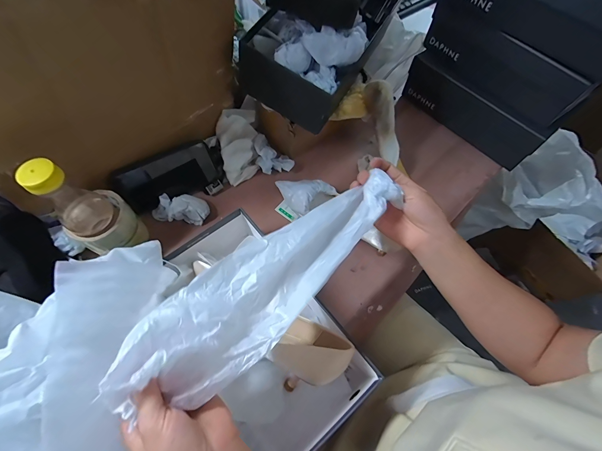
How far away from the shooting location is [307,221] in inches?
12.54

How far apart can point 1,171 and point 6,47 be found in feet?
0.493

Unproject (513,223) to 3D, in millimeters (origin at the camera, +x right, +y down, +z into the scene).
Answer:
(583, -7, 792)

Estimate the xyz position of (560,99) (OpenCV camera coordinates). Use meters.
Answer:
(0.432, -0.210, 0.482)

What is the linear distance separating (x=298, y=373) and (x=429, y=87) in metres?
0.614

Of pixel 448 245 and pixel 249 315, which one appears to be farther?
pixel 448 245

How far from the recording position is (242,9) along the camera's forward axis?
0.723 metres

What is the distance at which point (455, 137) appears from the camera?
2.085ft

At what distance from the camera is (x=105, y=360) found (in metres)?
0.242

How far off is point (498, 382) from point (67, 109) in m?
0.694

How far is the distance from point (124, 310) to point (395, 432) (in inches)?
14.18

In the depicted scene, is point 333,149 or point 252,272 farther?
point 333,149

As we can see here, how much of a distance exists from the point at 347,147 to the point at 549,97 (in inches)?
13.86

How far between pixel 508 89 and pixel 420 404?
22.01 inches

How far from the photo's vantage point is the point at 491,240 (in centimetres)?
102.3

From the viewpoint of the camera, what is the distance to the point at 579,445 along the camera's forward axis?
205 millimetres

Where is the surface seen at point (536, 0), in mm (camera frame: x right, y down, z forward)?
(351, -336, 432)

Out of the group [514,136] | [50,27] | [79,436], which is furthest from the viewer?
[514,136]

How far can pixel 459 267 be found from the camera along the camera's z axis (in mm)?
332

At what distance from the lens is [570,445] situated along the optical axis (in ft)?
0.681

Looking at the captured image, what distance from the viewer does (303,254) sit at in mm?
319

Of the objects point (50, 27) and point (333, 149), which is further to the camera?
point (333, 149)

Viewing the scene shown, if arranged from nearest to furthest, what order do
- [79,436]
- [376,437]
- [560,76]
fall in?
[79,436] → [376,437] → [560,76]
